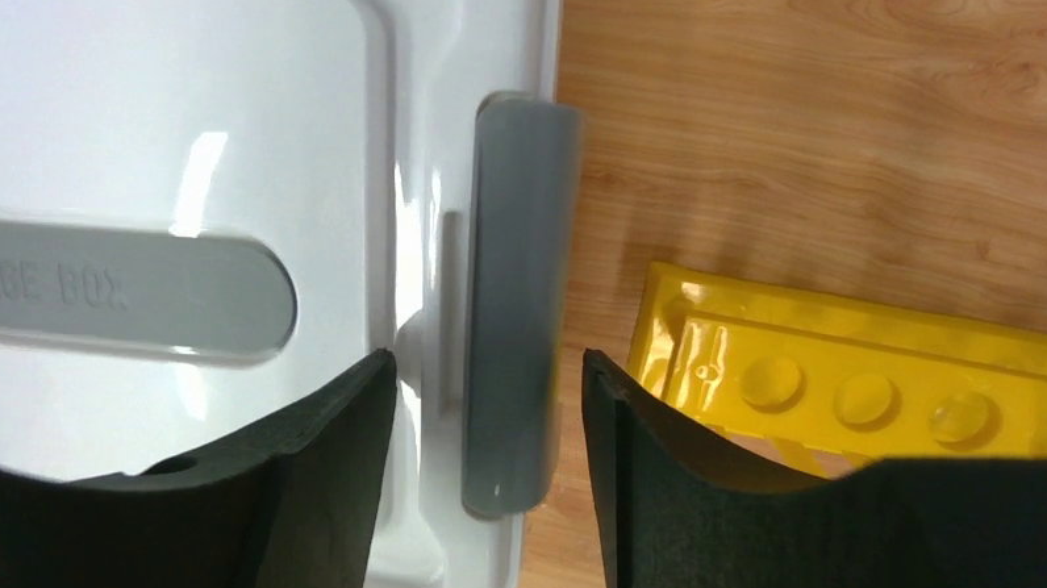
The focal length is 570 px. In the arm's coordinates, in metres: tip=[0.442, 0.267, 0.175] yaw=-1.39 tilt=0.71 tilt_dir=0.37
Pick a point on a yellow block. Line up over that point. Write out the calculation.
Yellow block: pixel (862, 380)
Spot straight below the gripper: (487, 363)
Offset right in the picture ≈ 0.120 m
Offset up in the picture ≈ -0.019 m
Picture right, in the arm's axes = (cos(yaw), sin(yaw)) = (cos(-1.39), sin(-1.39)) = (0.180, -0.984)
Picture up, in the arm's axes = (-sin(yaw), cos(yaw)) = (0.984, 0.180)
Move = offset right · picture right + offset up · picture up = 0.120 · (0.180, -0.984) + (-0.019) · (0.984, 0.180) = (0.003, -0.121) m
New position = tip + move = (0.442, 0.267) + (0.003, -0.121) = (0.445, 0.146) m
Distance to move = √(0.003² + (-0.121)²) = 0.121 m
Lined up already (within 0.02 m)? 0.121 ≥ 0.02, so no
